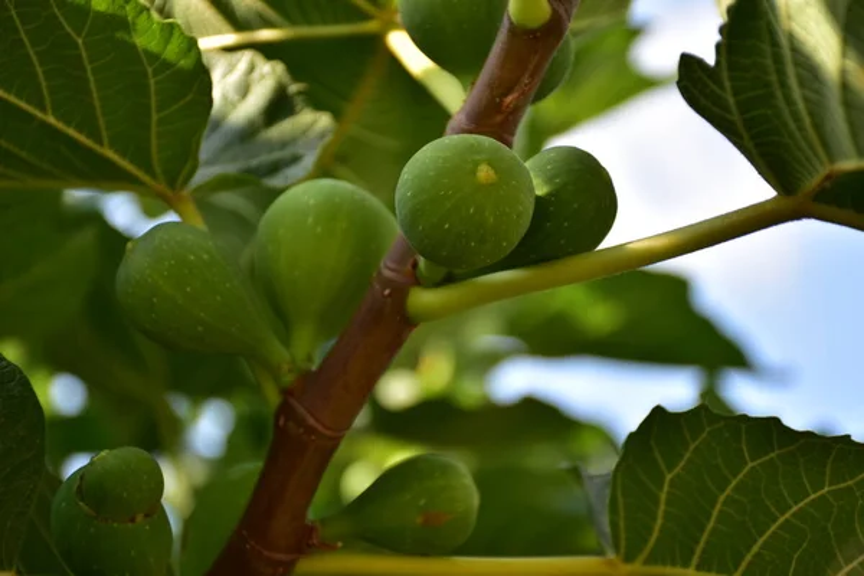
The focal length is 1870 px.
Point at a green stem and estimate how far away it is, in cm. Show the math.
Location: (601, 259)
Edge pixels: (408, 311), (802, 208)
Size in pixels = sqrt((802 - 408)^2 + (311 - 208)^2) = 407 px
Physical size ≈ 9.0 cm
Distance from the camera = focal length * physical size / size in pixels = 1870 * 9.0 / 407 = 41.4 cm
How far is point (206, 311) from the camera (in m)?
0.431
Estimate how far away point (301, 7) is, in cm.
52.0
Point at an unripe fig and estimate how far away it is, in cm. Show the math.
Location: (320, 258)
Edge pixels: (294, 357), (340, 180)
Size in pixels = sqrt((340 - 294)^2 + (357 - 180)^2) = 183 px
Physical size ≈ 4.3 cm
Distance from the camera = focal length * physical size / size in pixels = 1870 * 4.3 / 183 = 43.9 cm
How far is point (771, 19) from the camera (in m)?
0.425
